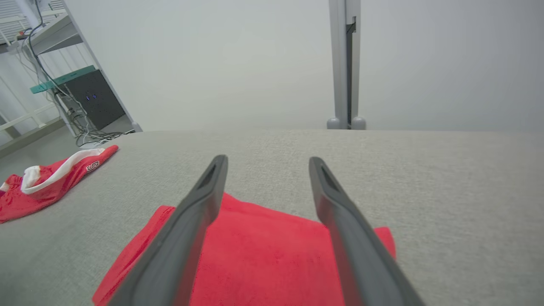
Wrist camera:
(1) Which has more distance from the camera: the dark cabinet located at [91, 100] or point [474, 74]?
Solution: the dark cabinet located at [91, 100]
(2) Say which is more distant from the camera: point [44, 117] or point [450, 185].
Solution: point [44, 117]
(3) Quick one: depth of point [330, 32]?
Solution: ~20.3 inches
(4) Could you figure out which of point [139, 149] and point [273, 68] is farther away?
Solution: point [273, 68]
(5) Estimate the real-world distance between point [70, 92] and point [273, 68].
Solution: ~77.6 inches
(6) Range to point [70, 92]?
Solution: ~65.2 inches
